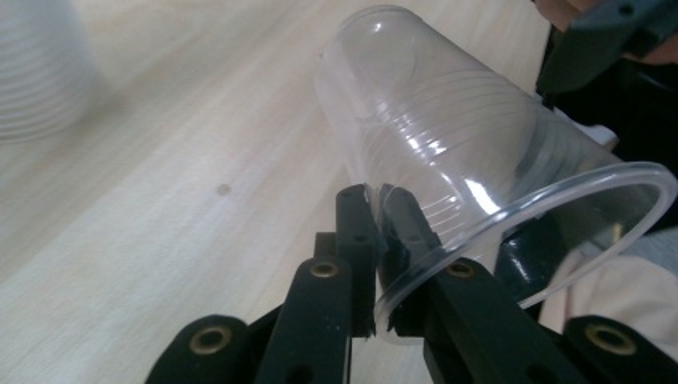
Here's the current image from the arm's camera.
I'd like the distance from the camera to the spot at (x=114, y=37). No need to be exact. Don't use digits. nineteen centimetres
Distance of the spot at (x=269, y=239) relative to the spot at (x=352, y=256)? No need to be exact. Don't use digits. ten centimetres
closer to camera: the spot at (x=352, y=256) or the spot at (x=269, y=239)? the spot at (x=352, y=256)
